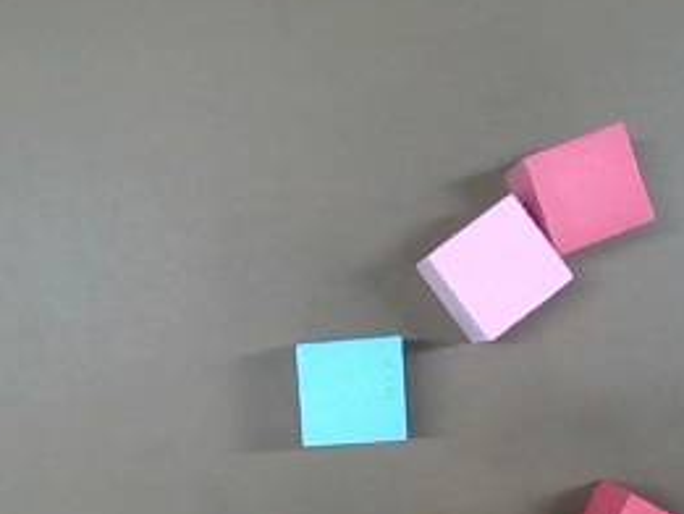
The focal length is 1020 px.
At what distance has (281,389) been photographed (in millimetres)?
633

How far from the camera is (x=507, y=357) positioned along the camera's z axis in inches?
25.24

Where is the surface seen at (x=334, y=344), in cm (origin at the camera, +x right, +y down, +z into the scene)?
(-0.5, 5.0, 56.8)

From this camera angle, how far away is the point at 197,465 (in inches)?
24.69

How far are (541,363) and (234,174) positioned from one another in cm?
22.5

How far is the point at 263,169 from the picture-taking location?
2.112ft

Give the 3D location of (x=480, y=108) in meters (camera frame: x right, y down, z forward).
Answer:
(0.086, -0.090, 0.653)

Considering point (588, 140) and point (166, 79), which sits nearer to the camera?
point (588, 140)

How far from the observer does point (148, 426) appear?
627mm

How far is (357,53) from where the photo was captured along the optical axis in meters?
0.652

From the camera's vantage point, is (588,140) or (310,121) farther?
(310,121)

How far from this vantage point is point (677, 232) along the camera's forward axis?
2.139 ft

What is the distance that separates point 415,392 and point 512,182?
141mm

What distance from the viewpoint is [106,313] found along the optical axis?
63.2 centimetres

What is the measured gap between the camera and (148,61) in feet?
2.119

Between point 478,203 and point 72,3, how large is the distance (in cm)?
28.0

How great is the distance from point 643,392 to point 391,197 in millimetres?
200

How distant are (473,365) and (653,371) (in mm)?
114

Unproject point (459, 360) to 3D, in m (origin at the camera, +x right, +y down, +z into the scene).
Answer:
(0.074, 0.066, 0.640)

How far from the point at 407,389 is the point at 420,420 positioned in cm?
2.4

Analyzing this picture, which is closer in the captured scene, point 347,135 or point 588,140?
point 588,140
